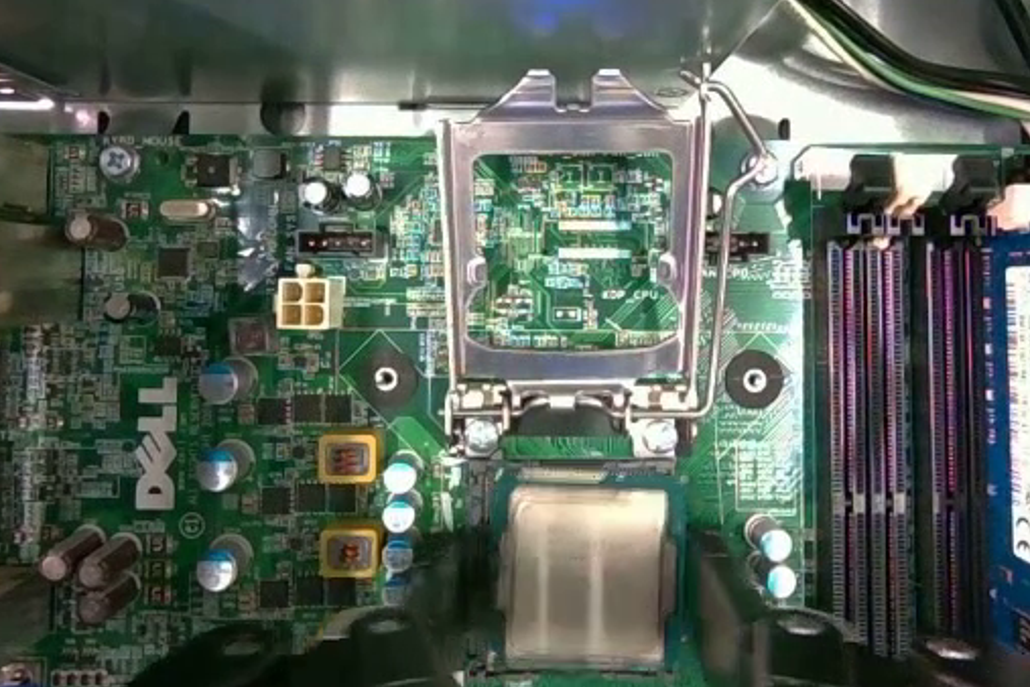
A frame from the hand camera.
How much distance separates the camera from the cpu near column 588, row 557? Looks like 153 mm.
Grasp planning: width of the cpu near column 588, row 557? Best guess: 31 mm.
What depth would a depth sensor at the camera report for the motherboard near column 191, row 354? The camera is 163 mm from the motherboard near column 191, row 354.
